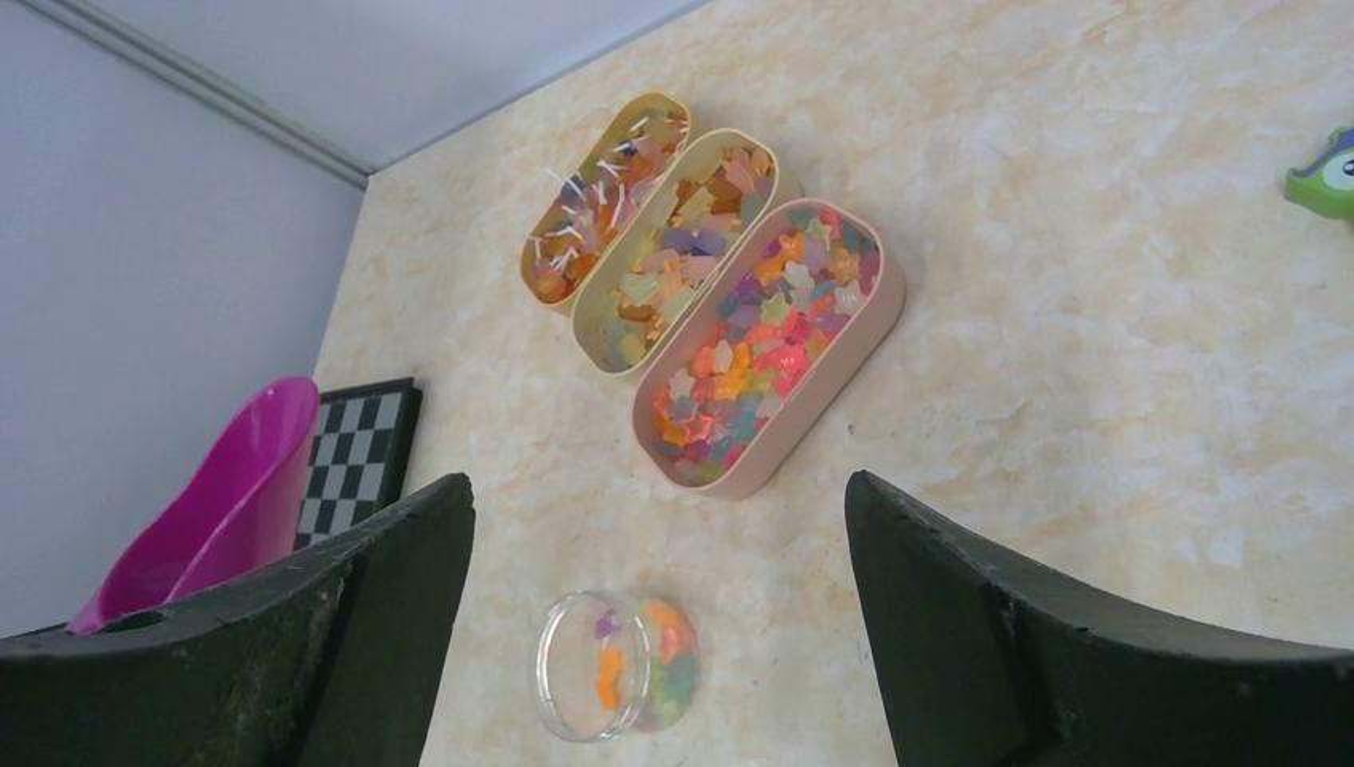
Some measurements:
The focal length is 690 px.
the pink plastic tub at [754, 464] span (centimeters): 19.2
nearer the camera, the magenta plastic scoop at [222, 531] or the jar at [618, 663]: magenta plastic scoop
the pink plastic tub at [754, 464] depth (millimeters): 398
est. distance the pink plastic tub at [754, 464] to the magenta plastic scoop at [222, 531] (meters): 0.262
